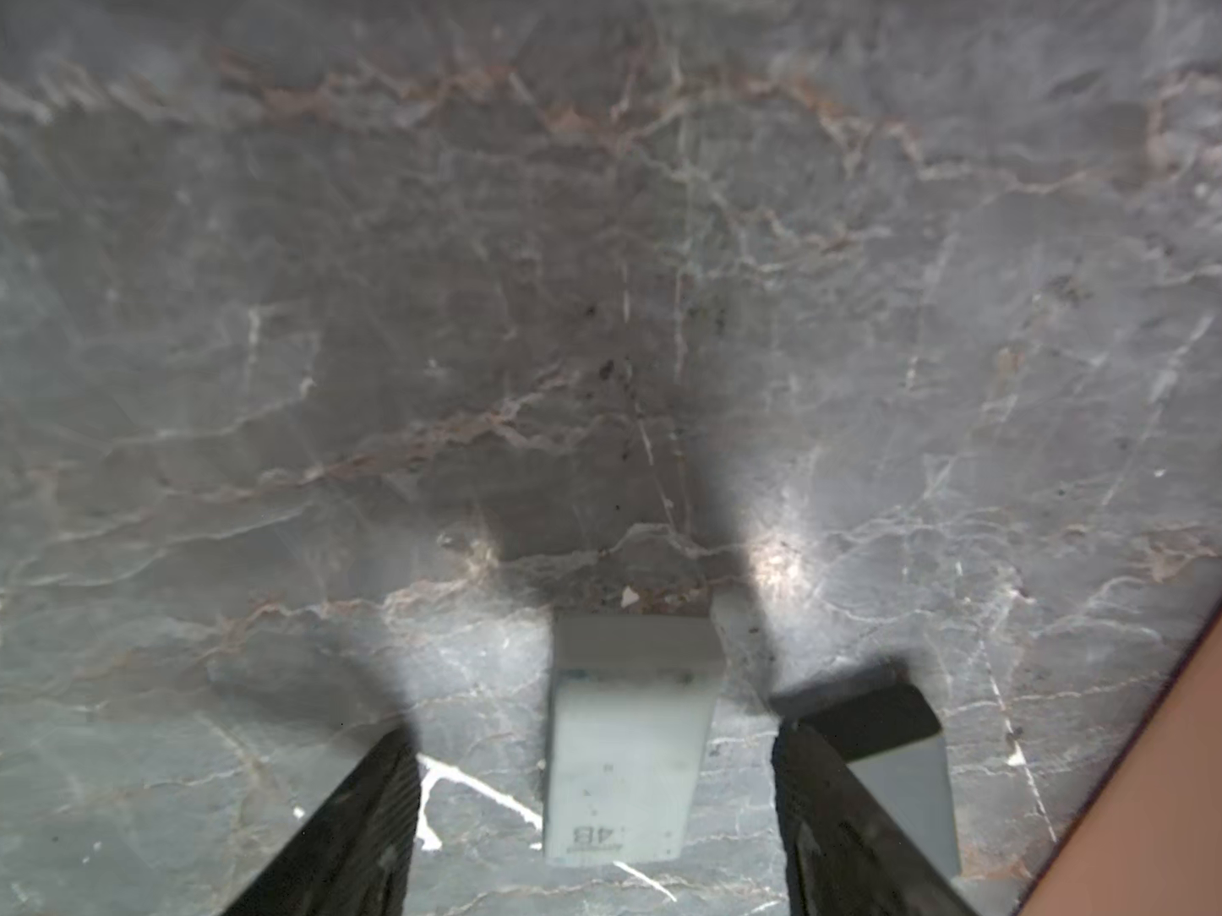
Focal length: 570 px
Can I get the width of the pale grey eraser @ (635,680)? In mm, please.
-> 24 mm
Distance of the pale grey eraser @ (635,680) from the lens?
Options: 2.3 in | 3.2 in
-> 3.2 in
